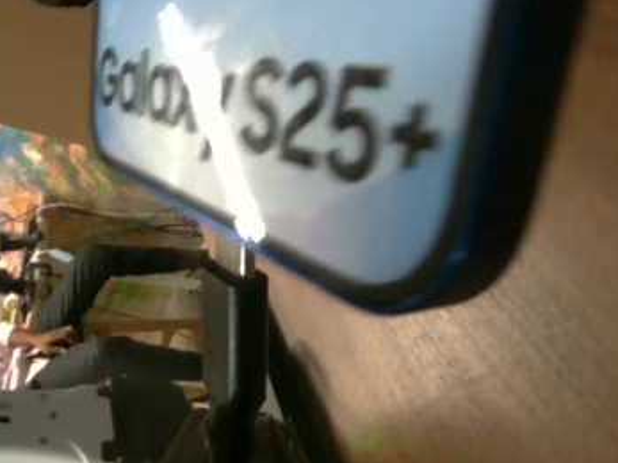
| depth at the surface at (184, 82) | 6.7 cm |
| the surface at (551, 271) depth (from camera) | 31.3 cm |
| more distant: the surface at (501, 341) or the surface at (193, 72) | the surface at (501, 341) |
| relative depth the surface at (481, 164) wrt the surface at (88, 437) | -29.8 cm |
